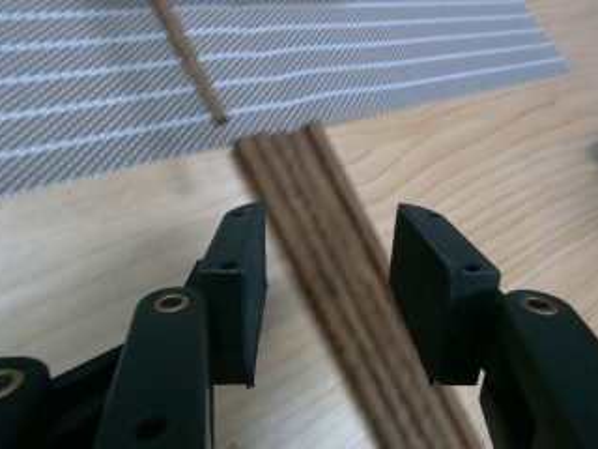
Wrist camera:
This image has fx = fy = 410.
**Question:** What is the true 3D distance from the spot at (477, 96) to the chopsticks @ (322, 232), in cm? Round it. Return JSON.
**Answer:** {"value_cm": 14}

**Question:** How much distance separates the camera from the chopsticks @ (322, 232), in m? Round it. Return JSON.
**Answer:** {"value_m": 0.14}

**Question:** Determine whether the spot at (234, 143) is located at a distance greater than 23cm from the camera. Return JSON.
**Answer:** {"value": false}

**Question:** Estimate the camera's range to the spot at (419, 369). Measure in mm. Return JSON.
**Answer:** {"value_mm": 135}

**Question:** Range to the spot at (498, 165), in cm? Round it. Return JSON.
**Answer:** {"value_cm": 20}

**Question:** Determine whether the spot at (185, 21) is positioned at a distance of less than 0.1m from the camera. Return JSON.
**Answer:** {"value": false}

